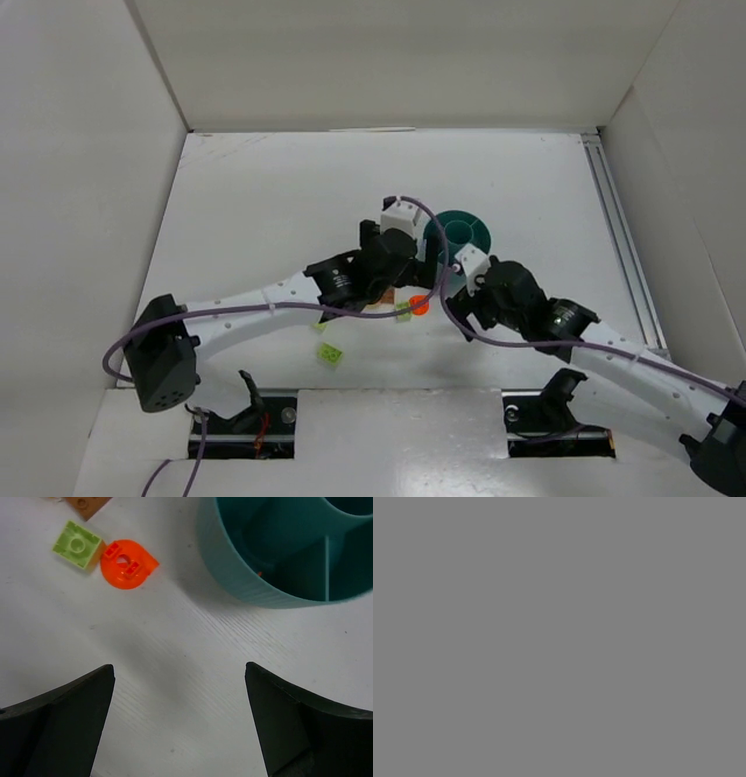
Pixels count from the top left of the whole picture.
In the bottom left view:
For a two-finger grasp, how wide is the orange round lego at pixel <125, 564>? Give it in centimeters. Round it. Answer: 4 centimeters
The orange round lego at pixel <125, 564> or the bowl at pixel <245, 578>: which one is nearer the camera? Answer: the bowl
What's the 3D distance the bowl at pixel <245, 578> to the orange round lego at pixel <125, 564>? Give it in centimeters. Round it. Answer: 12 centimeters
